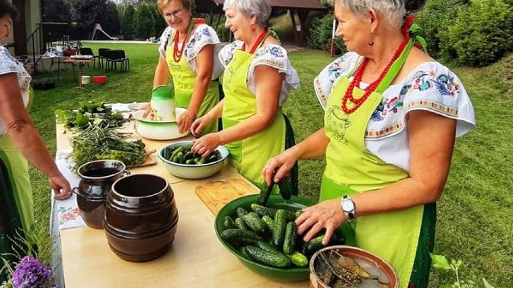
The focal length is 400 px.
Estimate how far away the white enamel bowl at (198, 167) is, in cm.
184.3
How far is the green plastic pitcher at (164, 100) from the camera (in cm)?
249.8
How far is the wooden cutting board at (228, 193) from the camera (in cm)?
171.0
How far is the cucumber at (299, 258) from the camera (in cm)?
110.0
